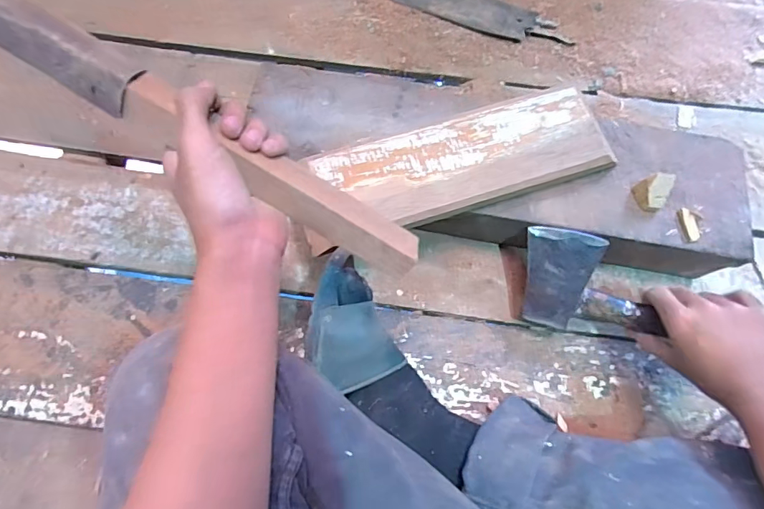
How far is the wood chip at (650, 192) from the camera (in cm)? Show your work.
Edges: (631, 188), (672, 188)
Actual size ≈ 4.4 cm
Size in pixels = 672 - 631 = 41 px
Focal length ≈ 450 px
Depth = focal length × actual size / size in pixels = 450 × 4.4 / 41 = 48.3 cm
